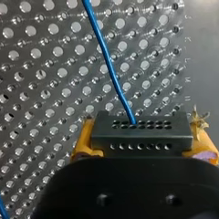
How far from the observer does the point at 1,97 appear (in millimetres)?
314

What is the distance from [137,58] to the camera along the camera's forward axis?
0.961 ft

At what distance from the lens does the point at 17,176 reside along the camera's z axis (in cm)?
35.6

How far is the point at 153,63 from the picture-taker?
29.5 cm

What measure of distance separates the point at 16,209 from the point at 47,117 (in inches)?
5.50

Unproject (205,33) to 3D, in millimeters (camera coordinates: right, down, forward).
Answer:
(101, -80, 282)

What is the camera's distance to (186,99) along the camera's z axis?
12.20 inches

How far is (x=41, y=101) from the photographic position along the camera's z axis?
1.027 feet

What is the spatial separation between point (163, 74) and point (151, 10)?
2.64 inches

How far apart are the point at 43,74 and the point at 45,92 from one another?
2.0 cm

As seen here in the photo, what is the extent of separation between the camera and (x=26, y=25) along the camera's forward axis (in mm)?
284

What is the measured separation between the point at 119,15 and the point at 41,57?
0.296 ft

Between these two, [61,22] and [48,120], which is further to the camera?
[48,120]

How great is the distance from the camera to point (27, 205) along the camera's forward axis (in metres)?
0.370

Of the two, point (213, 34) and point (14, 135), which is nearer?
point (213, 34)

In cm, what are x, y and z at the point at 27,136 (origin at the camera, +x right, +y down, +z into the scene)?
(-9.3, 3.1, 32.9)

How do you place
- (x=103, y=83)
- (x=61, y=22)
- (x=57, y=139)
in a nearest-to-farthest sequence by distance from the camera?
(x=61, y=22) < (x=103, y=83) < (x=57, y=139)

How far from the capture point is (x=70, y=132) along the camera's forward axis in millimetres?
326

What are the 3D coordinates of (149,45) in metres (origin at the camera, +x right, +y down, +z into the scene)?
(0.042, -0.068, 0.288)

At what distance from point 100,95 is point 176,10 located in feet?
0.391

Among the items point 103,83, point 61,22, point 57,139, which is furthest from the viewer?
point 57,139

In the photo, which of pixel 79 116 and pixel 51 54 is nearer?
pixel 51 54

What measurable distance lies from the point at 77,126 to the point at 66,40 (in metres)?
0.096
